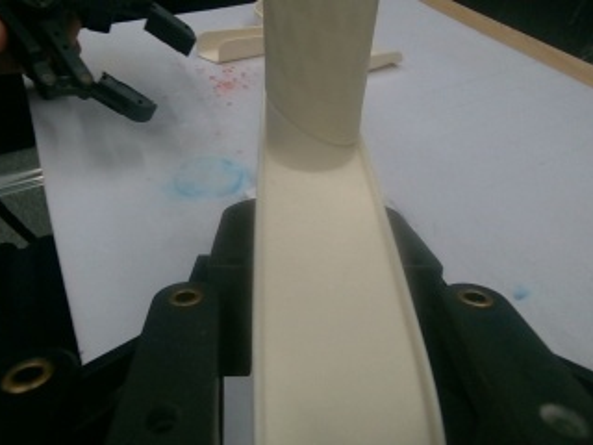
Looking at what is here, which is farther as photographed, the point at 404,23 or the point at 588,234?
the point at 404,23

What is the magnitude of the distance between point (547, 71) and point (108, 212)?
1.472 feet

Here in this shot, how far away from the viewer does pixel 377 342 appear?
2.76 inches

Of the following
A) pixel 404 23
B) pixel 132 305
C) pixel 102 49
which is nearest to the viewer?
pixel 132 305

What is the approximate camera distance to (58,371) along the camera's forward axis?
59 mm

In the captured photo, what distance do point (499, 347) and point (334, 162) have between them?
5.4 cm

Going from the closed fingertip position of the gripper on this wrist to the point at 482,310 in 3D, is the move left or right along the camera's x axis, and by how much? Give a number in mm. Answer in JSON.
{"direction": "right", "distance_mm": 29}

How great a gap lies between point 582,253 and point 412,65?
0.820 ft

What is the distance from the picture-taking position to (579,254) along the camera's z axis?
26.0 cm

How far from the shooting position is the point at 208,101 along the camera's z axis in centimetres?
35.2

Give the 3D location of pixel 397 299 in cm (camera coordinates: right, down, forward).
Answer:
(1.9, 1.4, 7.6)

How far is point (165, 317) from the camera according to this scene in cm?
6.6

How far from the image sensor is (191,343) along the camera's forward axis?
0.061 metres

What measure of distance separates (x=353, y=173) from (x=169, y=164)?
0.737ft

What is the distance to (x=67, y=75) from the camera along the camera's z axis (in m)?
0.252

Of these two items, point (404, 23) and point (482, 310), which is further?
point (404, 23)

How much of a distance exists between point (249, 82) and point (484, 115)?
0.705 feet

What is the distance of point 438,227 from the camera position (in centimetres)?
26.7

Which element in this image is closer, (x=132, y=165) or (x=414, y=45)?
(x=132, y=165)

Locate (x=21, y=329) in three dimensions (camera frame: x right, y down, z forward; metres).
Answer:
(-0.170, 0.066, 0.239)

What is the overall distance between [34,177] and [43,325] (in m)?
1.151

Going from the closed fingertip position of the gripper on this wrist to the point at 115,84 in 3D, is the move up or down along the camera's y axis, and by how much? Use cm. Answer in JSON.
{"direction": "up", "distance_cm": 10.0}

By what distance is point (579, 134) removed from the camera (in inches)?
13.91

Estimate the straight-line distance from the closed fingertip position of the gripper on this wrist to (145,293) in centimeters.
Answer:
13.9

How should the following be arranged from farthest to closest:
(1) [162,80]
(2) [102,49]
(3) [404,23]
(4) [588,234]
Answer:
(3) [404,23], (2) [102,49], (1) [162,80], (4) [588,234]

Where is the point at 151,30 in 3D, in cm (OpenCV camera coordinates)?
(-11.4, -15.1, 30.9)

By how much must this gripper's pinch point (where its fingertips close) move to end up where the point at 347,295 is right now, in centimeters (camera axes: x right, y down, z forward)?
(0.7, 0.7, -3.6)
